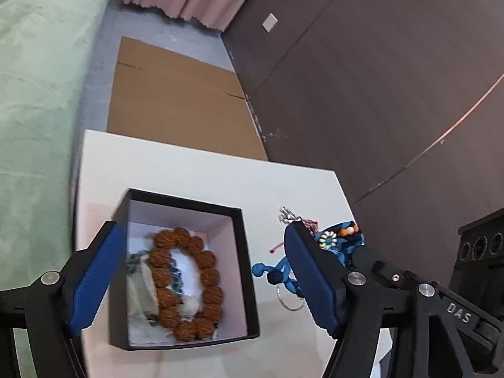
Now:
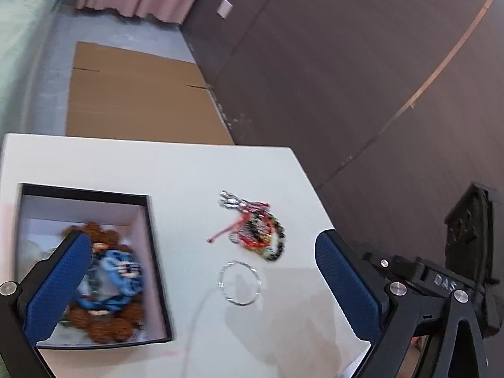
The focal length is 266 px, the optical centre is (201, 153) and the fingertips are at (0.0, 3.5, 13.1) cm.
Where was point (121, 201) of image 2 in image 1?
[214, 211]
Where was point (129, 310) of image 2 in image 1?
[209, 310]
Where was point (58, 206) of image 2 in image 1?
[155, 212]
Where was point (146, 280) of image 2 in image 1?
[230, 284]
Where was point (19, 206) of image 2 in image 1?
[126, 210]
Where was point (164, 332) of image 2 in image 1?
[246, 331]
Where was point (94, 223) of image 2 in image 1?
[183, 229]
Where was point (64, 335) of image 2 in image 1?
[150, 334]
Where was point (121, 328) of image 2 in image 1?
[205, 327]
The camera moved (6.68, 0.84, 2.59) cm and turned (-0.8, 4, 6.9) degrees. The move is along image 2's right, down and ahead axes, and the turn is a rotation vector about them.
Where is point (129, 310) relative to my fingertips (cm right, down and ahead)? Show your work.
In image 1: (209, 310)
Lens distortion: too large to triangulate
Depth ≈ 17.5 cm
Right of the camera ≈ -5.6 cm
Down from the camera ≈ 12.1 cm
Offset = (right, down, depth) - fingertips = (-5.6, 12.1, 17.5) - (0.0, 3.5, 13.1) = (-5.6, 8.6, 4.4) cm
Between the fingers? no
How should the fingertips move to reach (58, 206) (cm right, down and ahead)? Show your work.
In image 1: (155, 212)
Lens distortion: too large to triangulate
Depth ≈ 19.0 cm
Right of the camera ≈ -11.6 cm
Down from the camera ≈ 4.3 cm
Offset = (right, down, depth) - fingertips = (-11.6, 4.3, 19.0) - (0.0, 3.5, 13.1) = (-11.6, 0.8, 5.9) cm
Between the fingers? no
